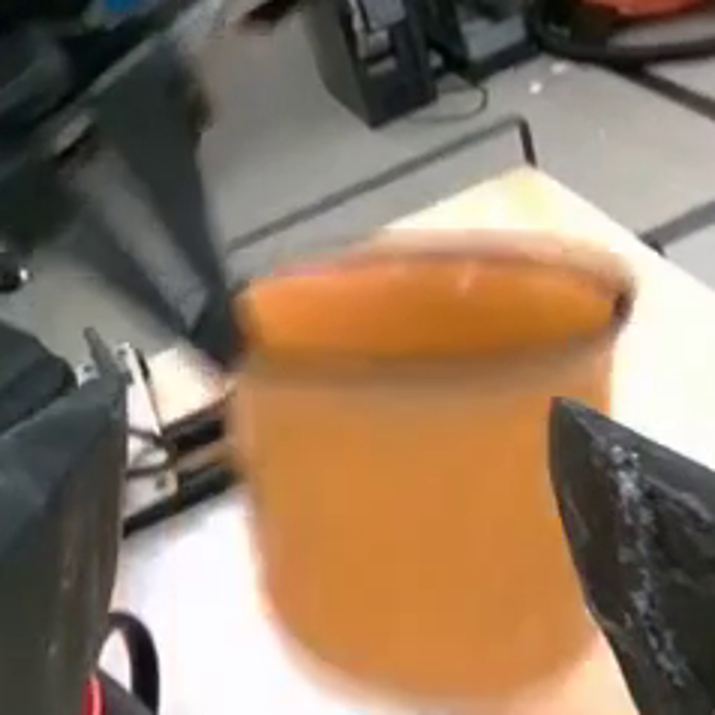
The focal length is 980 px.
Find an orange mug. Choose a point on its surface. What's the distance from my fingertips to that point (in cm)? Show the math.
Where the fingertips would meet: at (323, 412), depth ≈ 10.9 cm
Orange mug: at (470, 310), depth ≈ 28.7 cm
Ahead = object depth − fingertip depth = 28.7 − 10.9 = 17.8 cm
Right of the fingertips ≈ 6.0 cm
Down from the fingertips ≈ 0.0 cm
Total distance = √(ahead² + right² + down²) = √(17.8² + 6.0² + 0.0²) = 18.8 cm
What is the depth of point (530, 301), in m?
0.270
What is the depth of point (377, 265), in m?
0.297
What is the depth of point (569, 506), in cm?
9.7
